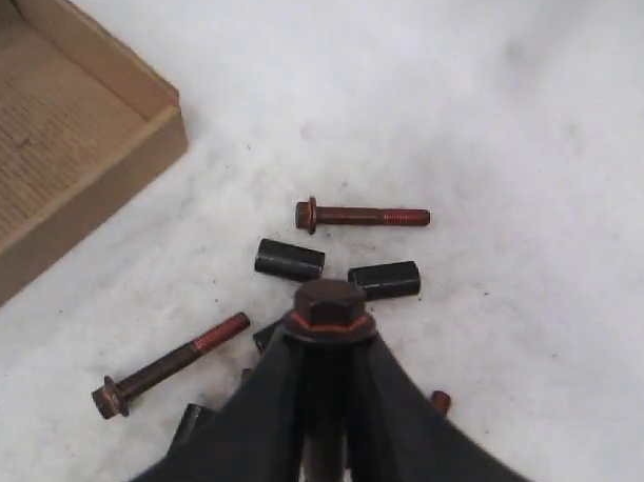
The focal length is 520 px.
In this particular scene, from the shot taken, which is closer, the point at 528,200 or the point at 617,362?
the point at 617,362

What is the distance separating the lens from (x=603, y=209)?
1.094 feet

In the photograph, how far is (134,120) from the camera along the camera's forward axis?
0.32 metres

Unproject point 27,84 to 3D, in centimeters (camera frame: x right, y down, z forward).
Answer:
(-18.4, -9.8, 32.4)

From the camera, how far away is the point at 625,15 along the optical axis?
418mm

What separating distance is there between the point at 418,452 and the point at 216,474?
0.03m

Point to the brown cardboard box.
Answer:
[84,213]

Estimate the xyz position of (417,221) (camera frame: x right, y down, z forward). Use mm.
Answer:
(56, -11, 304)

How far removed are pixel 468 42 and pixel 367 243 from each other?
190 millimetres

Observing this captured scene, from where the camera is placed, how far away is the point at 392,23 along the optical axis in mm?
386

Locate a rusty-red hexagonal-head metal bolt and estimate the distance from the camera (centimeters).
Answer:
(329, 303), 10.5 centimeters

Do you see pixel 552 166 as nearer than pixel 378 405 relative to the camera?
No

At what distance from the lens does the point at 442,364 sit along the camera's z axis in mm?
277

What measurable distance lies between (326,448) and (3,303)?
0.22 meters

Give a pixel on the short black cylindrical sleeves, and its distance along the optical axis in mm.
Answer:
(288, 260), 276 mm

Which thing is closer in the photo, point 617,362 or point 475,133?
point 617,362

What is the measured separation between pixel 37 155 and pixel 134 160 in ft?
0.25

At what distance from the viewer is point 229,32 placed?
1.196ft

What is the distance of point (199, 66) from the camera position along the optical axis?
34.8cm

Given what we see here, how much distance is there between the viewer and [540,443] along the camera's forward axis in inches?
10.45
